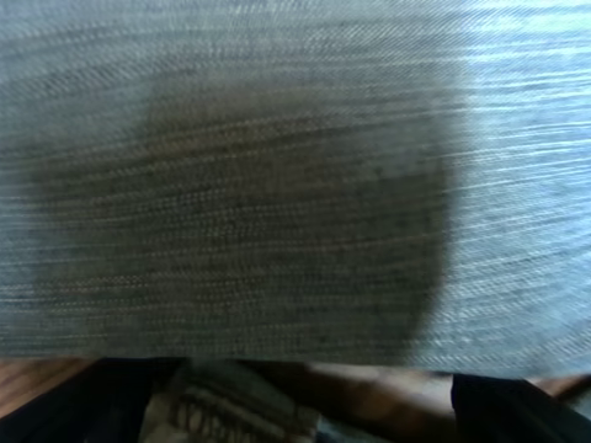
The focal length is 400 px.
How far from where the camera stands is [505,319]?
0.092 m

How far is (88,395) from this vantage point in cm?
7.0

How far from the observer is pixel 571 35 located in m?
0.084

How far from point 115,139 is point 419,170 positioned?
0.067 metres

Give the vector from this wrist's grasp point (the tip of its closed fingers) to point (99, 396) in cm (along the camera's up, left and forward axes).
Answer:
(0.2, 3.7, -2.2)

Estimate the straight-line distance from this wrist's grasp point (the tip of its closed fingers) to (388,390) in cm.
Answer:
2.5

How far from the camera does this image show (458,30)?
84mm

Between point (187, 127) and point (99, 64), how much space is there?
0.023m

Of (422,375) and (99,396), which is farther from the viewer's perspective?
(422,375)

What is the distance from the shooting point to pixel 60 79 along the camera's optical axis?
0.087m

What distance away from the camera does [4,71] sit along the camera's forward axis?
0.087m

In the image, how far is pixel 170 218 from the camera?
0.295 ft

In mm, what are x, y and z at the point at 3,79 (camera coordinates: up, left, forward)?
(31, 63, 88)

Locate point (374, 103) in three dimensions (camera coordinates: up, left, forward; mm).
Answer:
(26, -17, 87)

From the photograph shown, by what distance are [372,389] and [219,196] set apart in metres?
0.061

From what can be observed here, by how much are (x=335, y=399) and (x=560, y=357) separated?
0.055 meters

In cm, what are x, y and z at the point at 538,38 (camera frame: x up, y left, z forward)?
(3.9, -5.2, 8.4)

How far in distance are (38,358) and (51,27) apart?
0.077 metres

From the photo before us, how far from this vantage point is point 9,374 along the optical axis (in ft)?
0.334

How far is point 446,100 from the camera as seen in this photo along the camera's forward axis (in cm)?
8.7

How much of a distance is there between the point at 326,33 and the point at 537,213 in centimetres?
6.2

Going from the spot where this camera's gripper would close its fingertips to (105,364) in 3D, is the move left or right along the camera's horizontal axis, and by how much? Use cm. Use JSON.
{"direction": "left", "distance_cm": 3.9}
